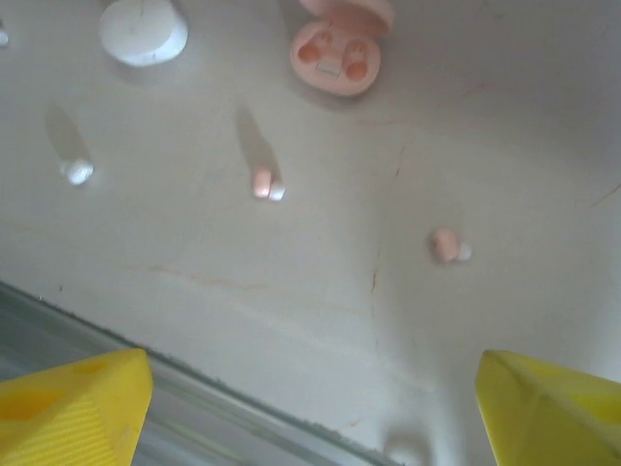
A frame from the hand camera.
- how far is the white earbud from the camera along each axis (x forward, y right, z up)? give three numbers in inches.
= (11.5, -7.1, 1.9)
